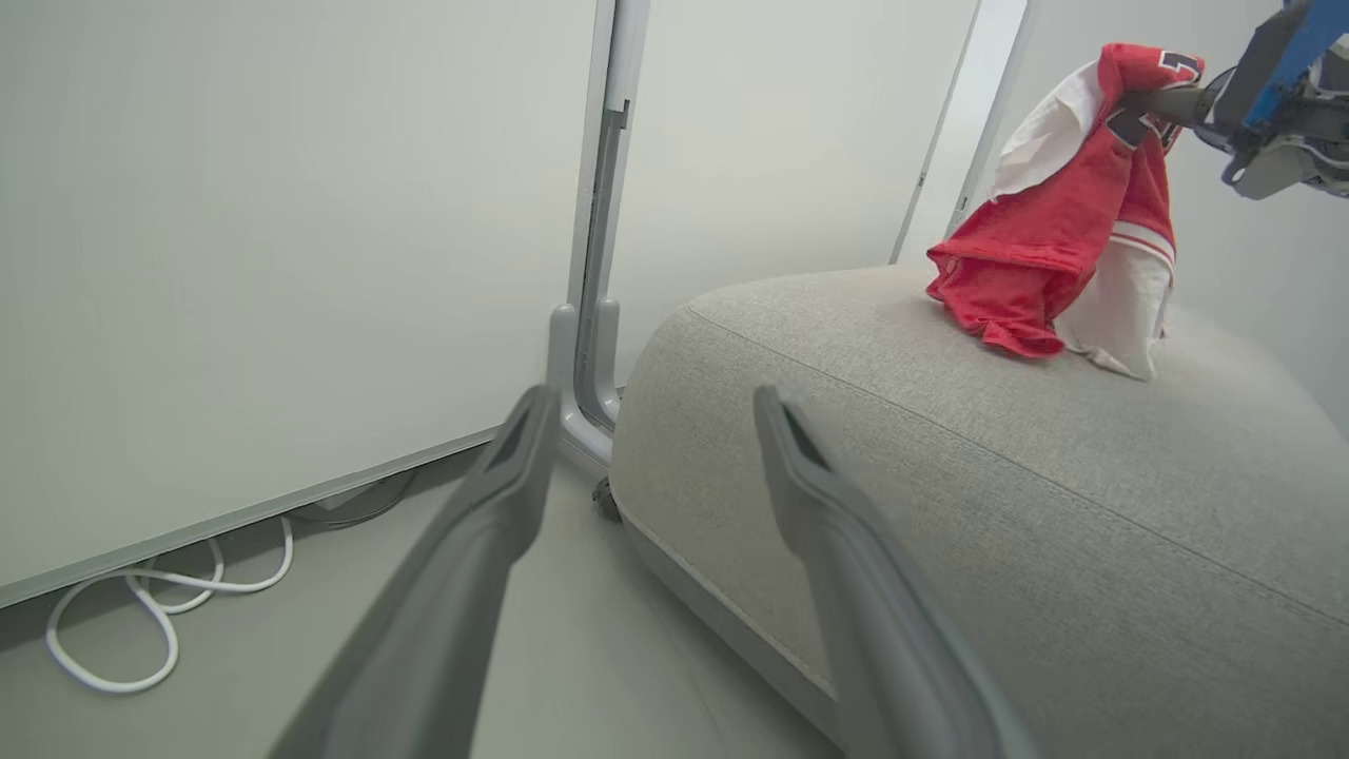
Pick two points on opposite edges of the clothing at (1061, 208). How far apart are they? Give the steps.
Actual size ≈ 21.1 cm
Endpoints: (1034, 356), (1089, 64)
Apparent size = sqrt((1089 - 1034)^2 + (356 - 64)^2) = 297 px
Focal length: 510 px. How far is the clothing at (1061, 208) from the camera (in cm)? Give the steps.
Distance = focal length * actual size / apparent size = 510 * 21.1 / 297 = 36.2 cm
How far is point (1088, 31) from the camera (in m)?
1.05
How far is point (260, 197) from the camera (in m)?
0.40
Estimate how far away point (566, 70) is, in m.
0.55
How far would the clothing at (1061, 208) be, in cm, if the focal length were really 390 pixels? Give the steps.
Distance = focal length * actual size / apparent size = 390 * 21.1 / 297 = 27.7 cm
